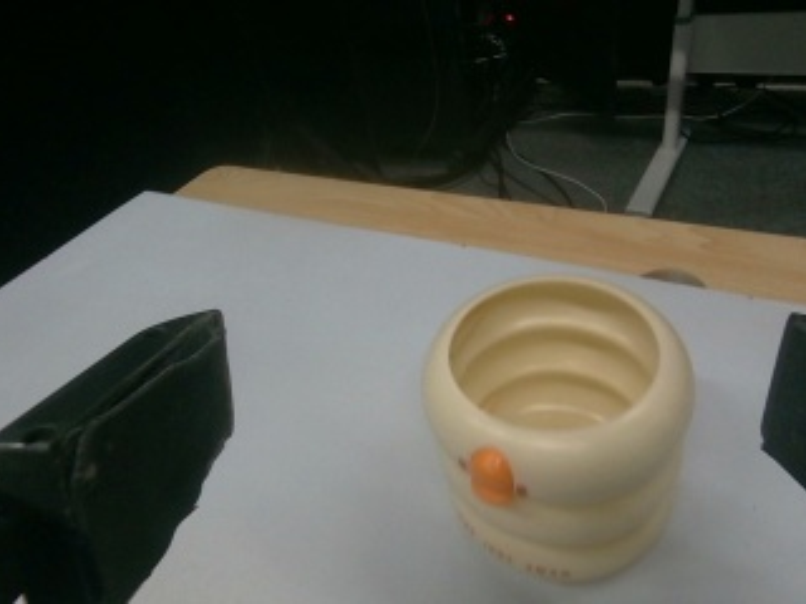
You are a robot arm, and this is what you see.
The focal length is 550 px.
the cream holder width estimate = 0.094 m
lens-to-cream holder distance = 0.259 m
